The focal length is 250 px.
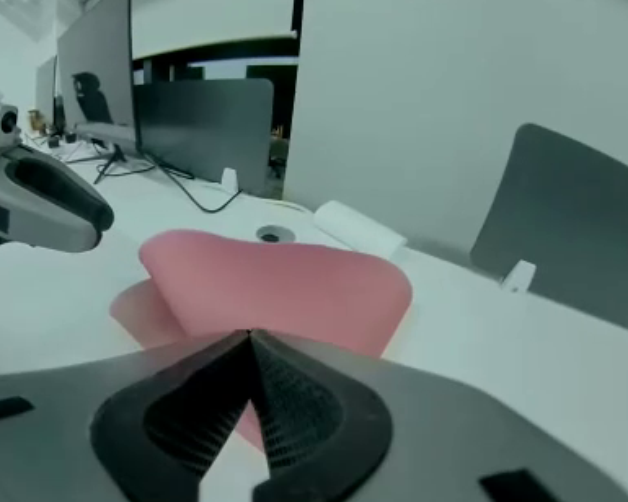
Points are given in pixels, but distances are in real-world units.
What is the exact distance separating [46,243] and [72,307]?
0.156 m

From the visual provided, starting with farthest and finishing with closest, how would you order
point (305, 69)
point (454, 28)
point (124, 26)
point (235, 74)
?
1. point (235, 74)
2. point (305, 69)
3. point (454, 28)
4. point (124, 26)

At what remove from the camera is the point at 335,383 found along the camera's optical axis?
7.3 centimetres

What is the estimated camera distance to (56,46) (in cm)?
68.8

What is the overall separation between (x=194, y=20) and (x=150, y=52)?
0.336 metres

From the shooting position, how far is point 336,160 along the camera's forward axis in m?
0.692

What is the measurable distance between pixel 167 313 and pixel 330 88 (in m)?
0.670

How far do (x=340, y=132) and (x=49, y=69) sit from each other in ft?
4.819

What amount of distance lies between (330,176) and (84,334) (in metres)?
0.685

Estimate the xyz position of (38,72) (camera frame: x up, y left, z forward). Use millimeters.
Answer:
(1035, 1601, 629)

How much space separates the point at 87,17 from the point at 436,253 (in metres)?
1.155

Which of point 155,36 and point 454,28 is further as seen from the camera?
point 155,36

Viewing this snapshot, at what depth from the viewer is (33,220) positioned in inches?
3.55

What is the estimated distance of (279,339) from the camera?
0.347ft

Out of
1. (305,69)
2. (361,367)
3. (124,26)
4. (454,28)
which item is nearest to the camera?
(361,367)

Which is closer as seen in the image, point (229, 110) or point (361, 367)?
point (361, 367)

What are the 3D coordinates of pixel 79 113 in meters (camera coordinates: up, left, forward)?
(0.429, 0.739, 0.477)

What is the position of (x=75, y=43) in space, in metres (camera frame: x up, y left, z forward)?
(0.594, 0.661, 0.334)

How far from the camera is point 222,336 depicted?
0.103 metres

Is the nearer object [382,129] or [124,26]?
[124,26]

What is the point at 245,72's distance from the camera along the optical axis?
1330 millimetres

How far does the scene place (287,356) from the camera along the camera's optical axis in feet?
0.300

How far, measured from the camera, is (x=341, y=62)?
21.92 inches
